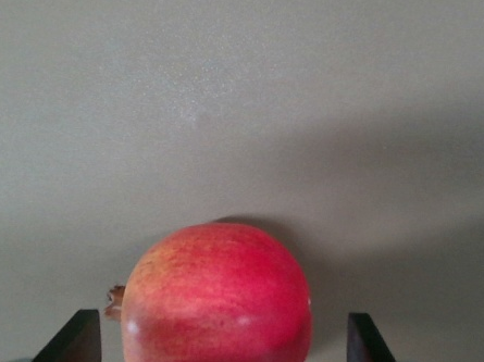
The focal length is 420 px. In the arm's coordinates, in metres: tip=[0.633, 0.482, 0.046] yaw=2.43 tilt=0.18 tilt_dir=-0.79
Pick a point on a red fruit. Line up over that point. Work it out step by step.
Red fruit: pixel (216, 302)
Going straight down, the gripper lands at: (227, 322)
Gap right in the picture ≈ 0.001 m
Gap up in the picture ≈ 0.016 m
Picture right, in the arm's axes = (cos(yaw), sin(yaw)) = (cos(2.43), sin(2.43)) = (-0.757, 0.653)
Picture up, in the arm's axes = (-sin(yaw), cos(yaw)) = (-0.653, -0.757)
Move = gap right × picture right + gap up × picture up = 0.001 × (-0.757, 0.653) + 0.016 × (-0.653, -0.757) = (-0.011, -0.011) m
Goal = tip + move = (0.633, 0.482) + (-0.011, -0.011) = (0.622, 0.471) m
Length of the move = √((-0.011)² + (-0.011)²) = 0.016 m
Already lined up (within 0.02 m)? 0.016 < 0.02, so yes
